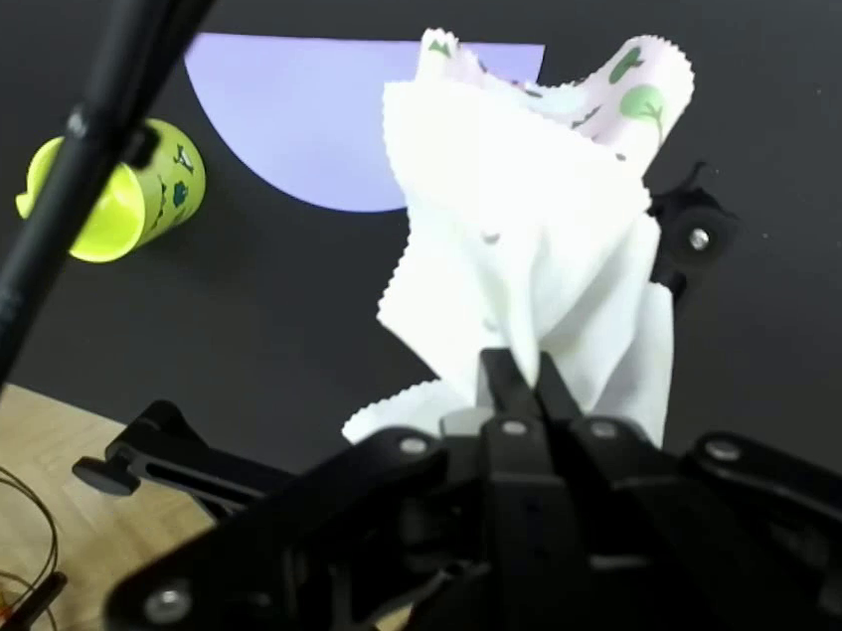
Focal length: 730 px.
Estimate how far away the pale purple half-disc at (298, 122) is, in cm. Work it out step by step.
Actual size ~ 11.4 cm
Endpoints: (295, 197), (302, 37)
Size in pixels = sqrt((302 - 295)**2 + (197 - 37)**2) = 160 px
Distance = focal length * actual size / size in pixels = 730 * 11.4 / 160 = 52.0 cm
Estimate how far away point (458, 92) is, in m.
0.184
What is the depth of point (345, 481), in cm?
11.0
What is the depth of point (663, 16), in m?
0.457
